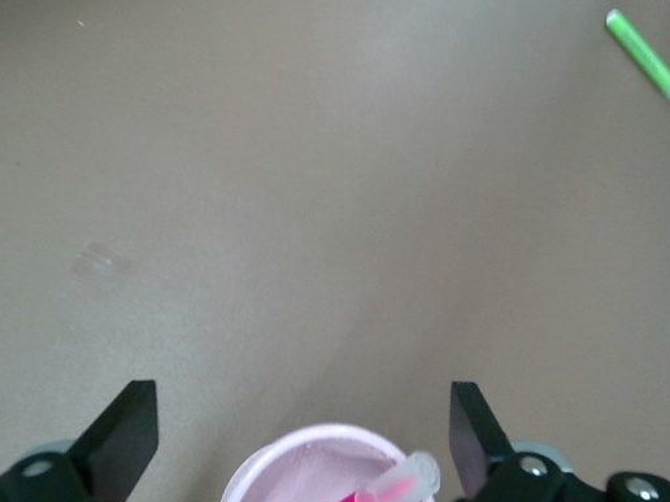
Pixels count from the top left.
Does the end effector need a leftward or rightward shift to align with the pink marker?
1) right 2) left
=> 1
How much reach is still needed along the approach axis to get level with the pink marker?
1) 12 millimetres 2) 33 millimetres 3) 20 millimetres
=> 2
